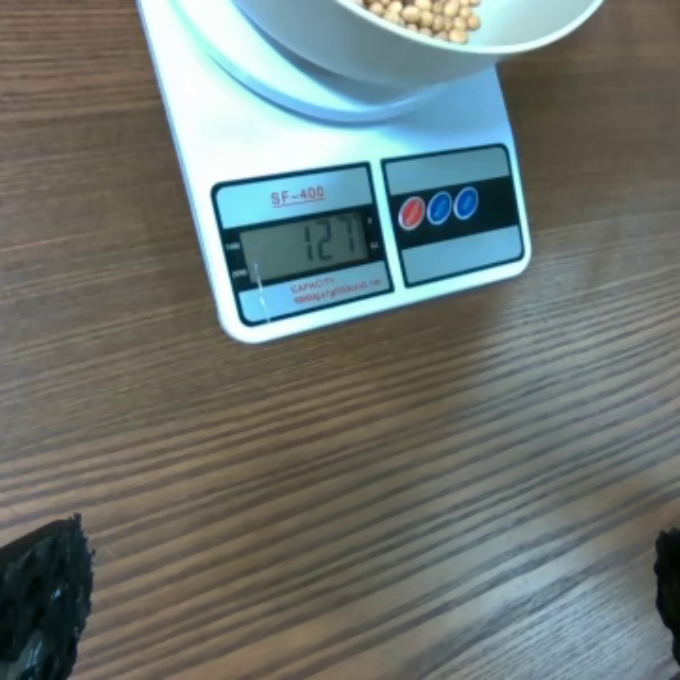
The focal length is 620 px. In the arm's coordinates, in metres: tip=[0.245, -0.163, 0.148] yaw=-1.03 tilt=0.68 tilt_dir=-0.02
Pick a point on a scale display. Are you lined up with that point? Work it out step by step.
Scale display: at (293, 248)
Spot straight below the gripper: (223, 466)
Offset right in the image ≈ 0.021 m
Offset up in the image ≈ 0.085 m
Image right, in the arm's axes = (cos(yaw), sin(yaw)) = (cos(-1.03), sin(-1.03)) = (0.515, -0.857)
Image up, in the arm's axes = (-sin(yaw), cos(yaw)) = (0.857, 0.515)
Move = offset right × image right + offset up × image up = 0.021 × (0.515, -0.857) + 0.085 × (0.857, 0.515) = (0.084, 0.026) m
New position = tip + move = (0.245, -0.163) + (0.084, 0.026) = (0.329, -0.137) m
Length of the move = √(0.084² + 0.026²) = 0.088 m
Lined up (within 0.02 m)? 0.088 ≥ 0.02, so no
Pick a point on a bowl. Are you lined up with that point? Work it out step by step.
Bowl: at (325, 29)
Spot straight below the gripper: (223, 466)
Offset right in the image ≈ 0.012 m
Offset up in the image ≈ 0.136 m
Image right, in the arm's axes = (cos(yaw), sin(yaw)) = (cos(-1.03), sin(-1.03)) = (0.515, -0.857)
Image up, in the arm's axes = (-sin(yaw), cos(yaw)) = (0.857, 0.515)
Move = offset right × image right + offset up × image up = 0.012 × (0.515, -0.857) + 0.136 × (0.857, 0.515) = (0.123, 0.060) m
New position = tip + move = (0.245, -0.163) + (0.123, 0.060) = (0.368, -0.103) m
Length of the move = √(0.123² + 0.060²) = 0.137 m
Lined up (within 0.02 m)? 0.137 ≥ 0.02, so no
